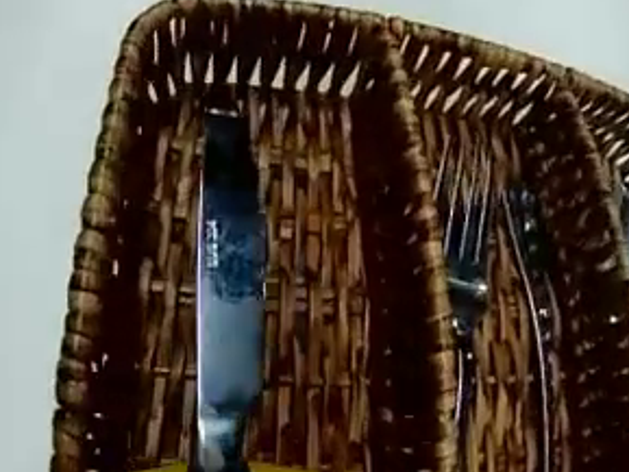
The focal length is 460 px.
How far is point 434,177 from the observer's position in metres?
0.18

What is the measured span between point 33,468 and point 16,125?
0.14m

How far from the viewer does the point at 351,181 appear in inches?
6.75

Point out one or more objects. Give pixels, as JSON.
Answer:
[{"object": "knife", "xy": [227, 296]}]

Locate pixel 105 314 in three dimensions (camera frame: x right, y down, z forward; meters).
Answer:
(-0.048, 0.018, 0.097)

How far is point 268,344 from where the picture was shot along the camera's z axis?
14.0 centimetres

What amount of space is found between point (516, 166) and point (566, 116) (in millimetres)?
36

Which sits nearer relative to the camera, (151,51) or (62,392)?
(62,392)

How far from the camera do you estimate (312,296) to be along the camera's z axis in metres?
0.15

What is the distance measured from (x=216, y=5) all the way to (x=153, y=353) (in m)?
0.11

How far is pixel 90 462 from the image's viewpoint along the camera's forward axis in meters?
0.08

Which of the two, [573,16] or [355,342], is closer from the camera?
[355,342]

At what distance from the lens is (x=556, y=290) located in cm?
17.2

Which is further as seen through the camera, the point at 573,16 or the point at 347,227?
the point at 573,16

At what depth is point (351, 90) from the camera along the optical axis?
0.18 m

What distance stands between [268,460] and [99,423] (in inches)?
2.16

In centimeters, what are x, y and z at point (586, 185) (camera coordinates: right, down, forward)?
(10.9, -2.0, 15.9)

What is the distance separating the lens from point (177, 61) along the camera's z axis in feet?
0.50
